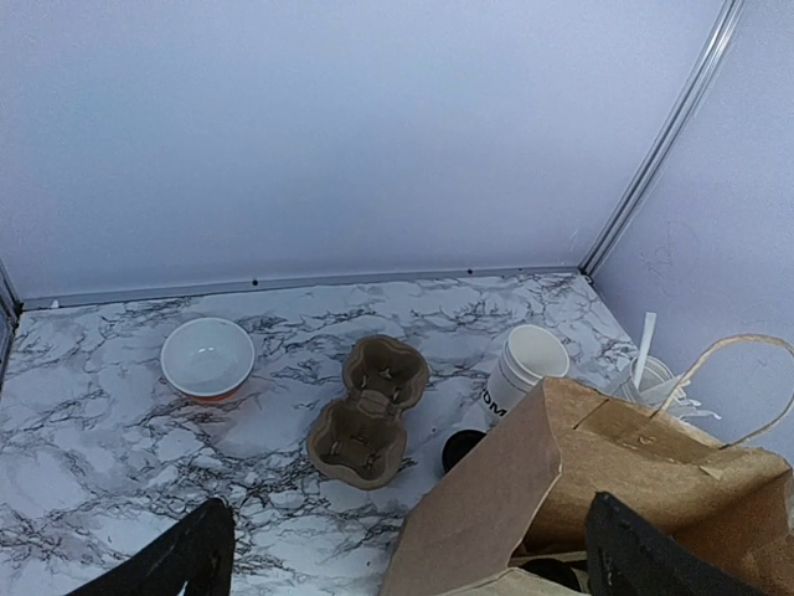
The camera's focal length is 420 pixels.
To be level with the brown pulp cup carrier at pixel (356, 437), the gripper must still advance 32.0 cm.
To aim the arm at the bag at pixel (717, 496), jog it 27.7 cm to the right and 18.0 cm down.
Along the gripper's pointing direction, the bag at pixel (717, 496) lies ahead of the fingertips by 11.8 cm.
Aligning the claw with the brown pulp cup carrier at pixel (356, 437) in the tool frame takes 6.0 cm to the left and 26.4 cm down.
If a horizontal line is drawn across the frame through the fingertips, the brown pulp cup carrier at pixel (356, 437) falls above it.
